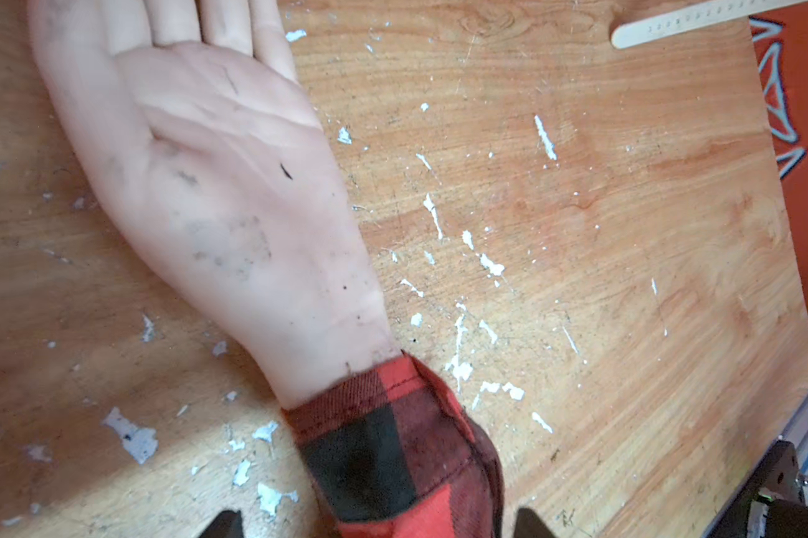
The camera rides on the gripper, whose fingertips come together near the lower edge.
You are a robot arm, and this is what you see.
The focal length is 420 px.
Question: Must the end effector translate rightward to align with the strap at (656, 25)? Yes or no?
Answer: yes

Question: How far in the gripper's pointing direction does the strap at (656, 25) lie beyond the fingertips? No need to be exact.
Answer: around 27 centimeters

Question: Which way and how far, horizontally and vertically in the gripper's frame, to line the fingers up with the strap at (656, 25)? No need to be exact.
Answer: right: 19 centimeters, up: 11 centimeters

